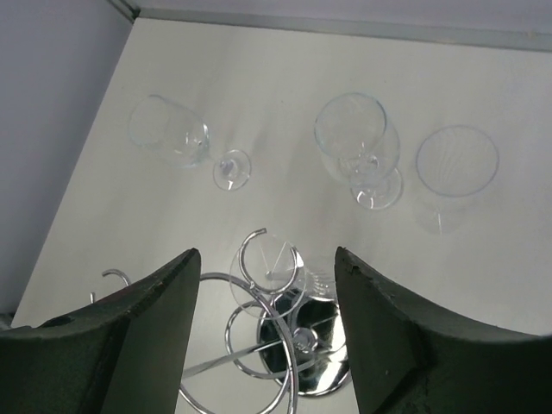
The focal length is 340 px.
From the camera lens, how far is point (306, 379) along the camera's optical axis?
0.435m

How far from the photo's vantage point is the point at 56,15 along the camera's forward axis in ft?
2.124

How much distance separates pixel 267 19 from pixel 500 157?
0.438m

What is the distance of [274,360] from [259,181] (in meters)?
0.262

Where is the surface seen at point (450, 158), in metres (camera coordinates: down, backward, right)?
(-0.066, -0.433, 0.225)

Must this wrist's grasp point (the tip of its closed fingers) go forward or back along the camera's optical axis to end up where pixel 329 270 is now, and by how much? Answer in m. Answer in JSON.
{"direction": "forward", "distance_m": 0.316}

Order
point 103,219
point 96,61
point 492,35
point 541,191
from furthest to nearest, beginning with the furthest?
point 96,61, point 103,219, point 492,35, point 541,191

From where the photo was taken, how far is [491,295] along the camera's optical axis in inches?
15.29

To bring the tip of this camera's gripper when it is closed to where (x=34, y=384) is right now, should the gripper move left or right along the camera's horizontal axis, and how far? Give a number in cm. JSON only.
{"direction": "left", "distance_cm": 3.2}

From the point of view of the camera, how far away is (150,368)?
87 mm

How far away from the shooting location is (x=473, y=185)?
41.6 centimetres

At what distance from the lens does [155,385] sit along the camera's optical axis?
91 millimetres

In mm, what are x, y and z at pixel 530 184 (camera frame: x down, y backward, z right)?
(-30, -395, 300)

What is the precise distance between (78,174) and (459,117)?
70.3cm

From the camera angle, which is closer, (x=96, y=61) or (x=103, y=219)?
(x=103, y=219)

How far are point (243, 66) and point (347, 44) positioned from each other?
181mm

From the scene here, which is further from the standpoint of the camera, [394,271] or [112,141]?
[112,141]

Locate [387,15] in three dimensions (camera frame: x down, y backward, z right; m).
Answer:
(-0.288, -0.495, 0.166)

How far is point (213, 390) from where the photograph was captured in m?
0.494

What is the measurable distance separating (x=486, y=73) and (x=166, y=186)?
0.517 meters

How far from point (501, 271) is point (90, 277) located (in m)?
0.657

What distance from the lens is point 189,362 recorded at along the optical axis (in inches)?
20.34

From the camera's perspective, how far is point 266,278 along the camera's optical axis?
0.249 m

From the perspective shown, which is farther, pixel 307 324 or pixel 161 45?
pixel 161 45

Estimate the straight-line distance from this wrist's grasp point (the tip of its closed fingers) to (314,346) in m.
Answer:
0.329

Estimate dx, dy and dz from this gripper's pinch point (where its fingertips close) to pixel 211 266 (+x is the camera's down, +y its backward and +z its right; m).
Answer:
(0.069, -0.386, -0.098)

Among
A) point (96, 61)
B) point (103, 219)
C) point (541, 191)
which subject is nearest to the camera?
point (541, 191)
